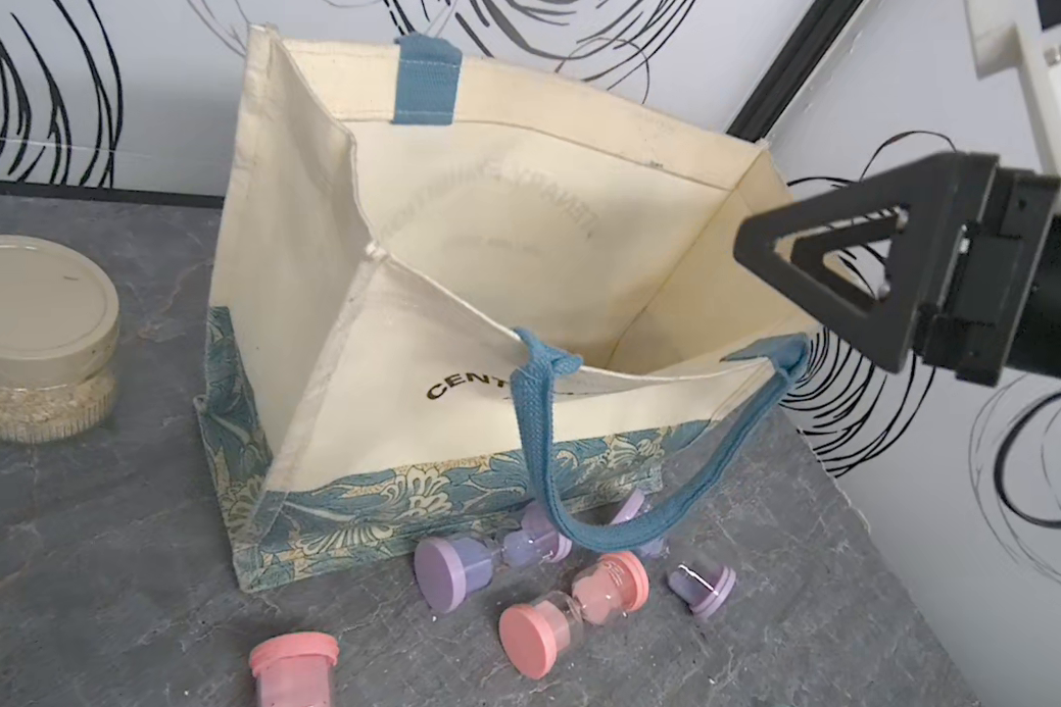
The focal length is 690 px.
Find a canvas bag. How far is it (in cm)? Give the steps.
Position in the image: (453, 202)
Edges: (208, 306), (804, 341)
Span in pixels = √((804 - 208)² + (341 - 306)²) = 597 px
True span ≈ 32.2 cm
Depth = focal length · true span / span in pixels = 690 · 32.2 / 597 = 37.2 cm
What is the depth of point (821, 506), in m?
0.691
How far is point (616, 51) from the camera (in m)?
0.648
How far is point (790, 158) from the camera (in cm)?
77.8
